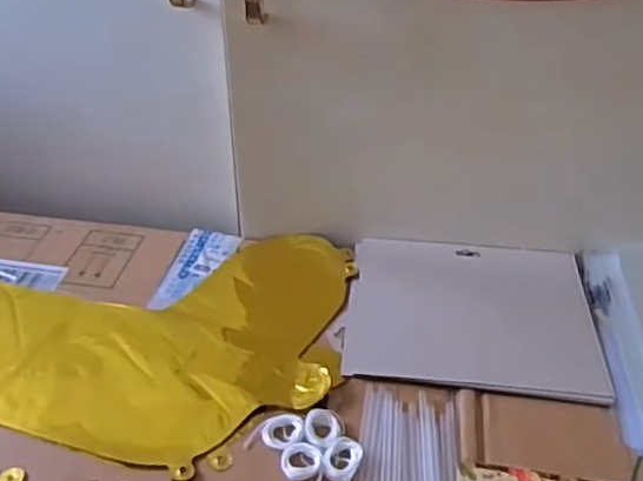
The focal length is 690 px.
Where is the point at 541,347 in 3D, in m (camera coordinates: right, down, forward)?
(0.180, 0.086, 0.577)

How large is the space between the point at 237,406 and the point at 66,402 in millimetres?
128

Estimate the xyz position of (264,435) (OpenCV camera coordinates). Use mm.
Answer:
(-41, 137, 506)

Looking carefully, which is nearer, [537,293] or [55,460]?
[55,460]

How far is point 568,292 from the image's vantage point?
62.2cm

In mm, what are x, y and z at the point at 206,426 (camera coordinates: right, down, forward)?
(-83, 133, 516)

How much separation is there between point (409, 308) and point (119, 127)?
1.722 feet

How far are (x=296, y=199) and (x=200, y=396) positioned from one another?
23.2cm

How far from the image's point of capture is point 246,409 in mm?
529

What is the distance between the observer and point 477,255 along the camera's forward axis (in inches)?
25.99

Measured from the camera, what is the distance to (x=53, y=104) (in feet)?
2.93

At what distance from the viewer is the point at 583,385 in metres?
0.55

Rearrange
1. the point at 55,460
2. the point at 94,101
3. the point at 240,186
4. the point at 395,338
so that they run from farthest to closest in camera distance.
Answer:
the point at 94,101
the point at 240,186
the point at 395,338
the point at 55,460

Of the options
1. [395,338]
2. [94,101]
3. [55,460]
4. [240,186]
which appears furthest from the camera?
[94,101]

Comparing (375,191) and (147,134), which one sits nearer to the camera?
(375,191)

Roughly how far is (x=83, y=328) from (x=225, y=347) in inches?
4.84

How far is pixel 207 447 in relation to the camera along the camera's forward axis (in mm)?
503

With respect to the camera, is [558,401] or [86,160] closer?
[558,401]

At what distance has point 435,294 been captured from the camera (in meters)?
0.62

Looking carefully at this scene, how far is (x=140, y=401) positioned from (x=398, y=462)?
0.19m

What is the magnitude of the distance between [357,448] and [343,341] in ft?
0.34

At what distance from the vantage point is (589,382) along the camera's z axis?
1.805 feet

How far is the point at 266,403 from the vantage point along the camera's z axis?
531 mm
